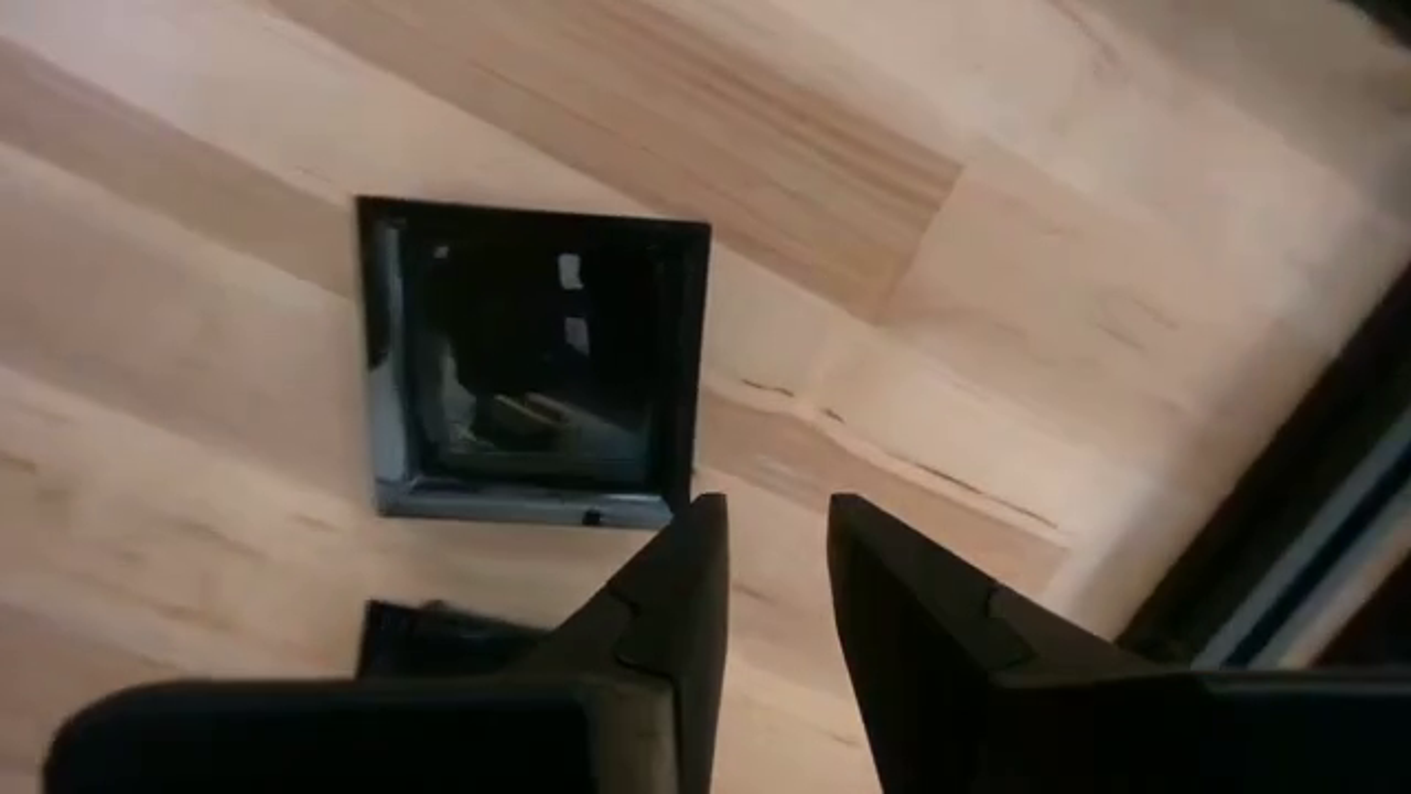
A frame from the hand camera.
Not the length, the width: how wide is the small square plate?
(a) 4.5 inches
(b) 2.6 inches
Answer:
(b) 2.6 inches
